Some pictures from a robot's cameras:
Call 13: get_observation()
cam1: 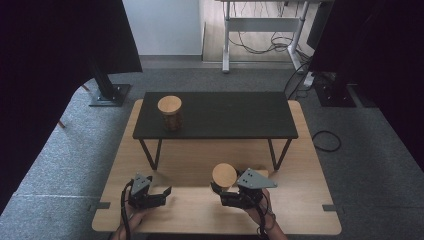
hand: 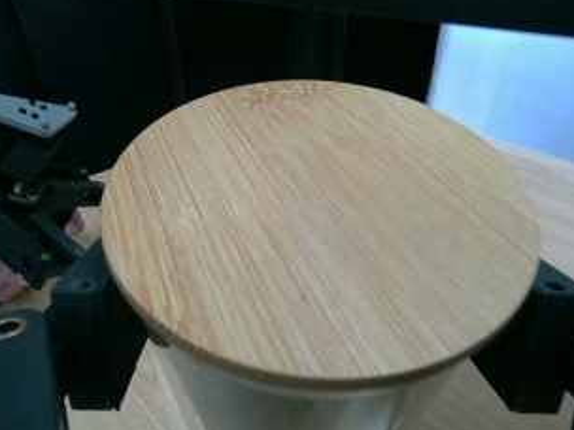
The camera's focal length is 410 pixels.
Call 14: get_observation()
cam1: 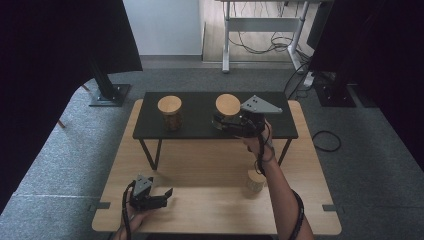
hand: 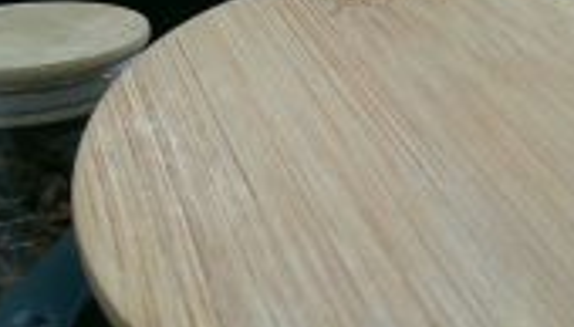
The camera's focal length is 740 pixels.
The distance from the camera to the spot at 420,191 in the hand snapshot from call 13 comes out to 7.7 cm.
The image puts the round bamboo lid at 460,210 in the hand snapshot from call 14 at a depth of 6.8 cm.
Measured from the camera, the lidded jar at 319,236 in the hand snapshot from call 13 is 6.8 cm away.
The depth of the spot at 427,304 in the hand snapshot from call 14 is 6.0 cm.
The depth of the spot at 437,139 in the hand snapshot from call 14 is 7.6 cm.
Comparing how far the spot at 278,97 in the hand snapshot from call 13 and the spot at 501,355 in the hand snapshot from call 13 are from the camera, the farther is the spot at 278,97 in the hand snapshot from call 13.
